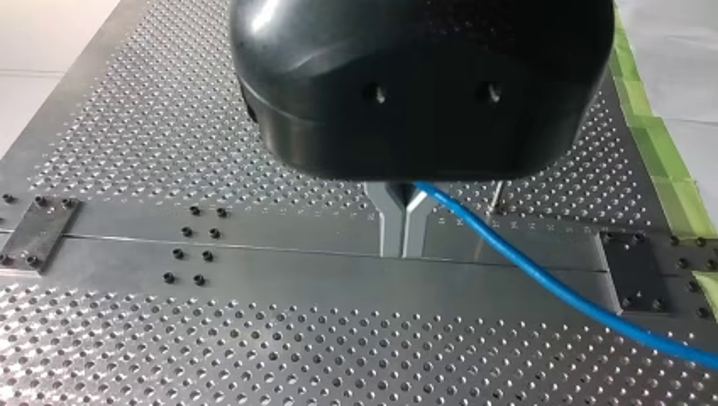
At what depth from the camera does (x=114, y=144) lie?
64.5 cm

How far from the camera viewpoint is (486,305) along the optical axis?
50.6 cm

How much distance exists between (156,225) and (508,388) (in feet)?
1.296

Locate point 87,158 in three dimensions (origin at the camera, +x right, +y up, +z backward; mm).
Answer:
(-337, 74, -628)

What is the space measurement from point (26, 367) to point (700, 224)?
2.293 feet

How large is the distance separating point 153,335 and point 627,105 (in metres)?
0.664

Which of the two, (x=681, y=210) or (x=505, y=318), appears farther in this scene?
(x=681, y=210)

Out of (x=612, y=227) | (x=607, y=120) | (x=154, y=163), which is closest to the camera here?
(x=612, y=227)

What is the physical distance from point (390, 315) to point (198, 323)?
0.594 ft

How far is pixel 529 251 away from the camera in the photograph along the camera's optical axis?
551 millimetres

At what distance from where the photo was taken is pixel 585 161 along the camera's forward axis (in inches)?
25.30

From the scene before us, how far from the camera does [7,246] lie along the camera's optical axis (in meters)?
0.536

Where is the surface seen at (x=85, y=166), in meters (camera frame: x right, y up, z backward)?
(-0.334, 0.063, -0.619)

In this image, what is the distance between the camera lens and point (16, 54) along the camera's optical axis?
65.52 inches

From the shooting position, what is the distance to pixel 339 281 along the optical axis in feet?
1.705

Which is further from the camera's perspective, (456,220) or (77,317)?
(456,220)

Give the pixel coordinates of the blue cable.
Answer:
(542, 283)

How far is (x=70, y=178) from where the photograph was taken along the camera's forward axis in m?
0.606
